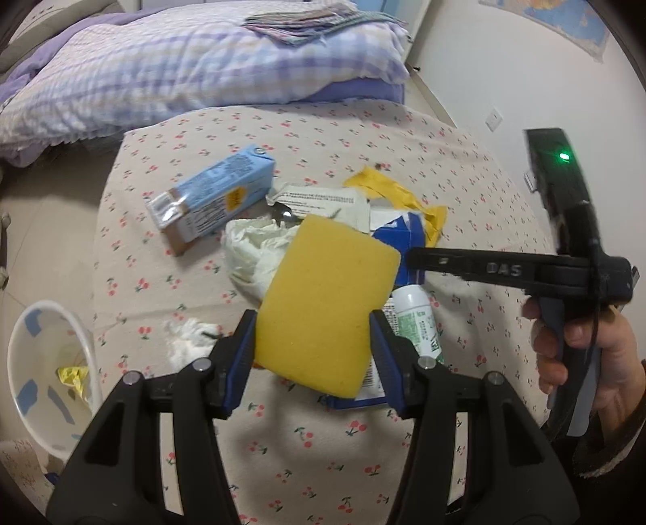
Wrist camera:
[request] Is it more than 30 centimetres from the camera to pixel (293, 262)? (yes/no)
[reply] no
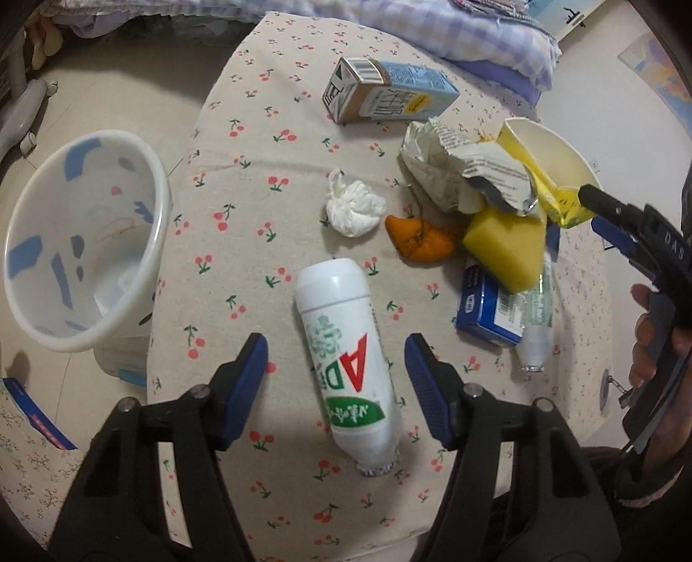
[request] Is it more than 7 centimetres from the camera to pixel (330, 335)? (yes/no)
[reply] yes
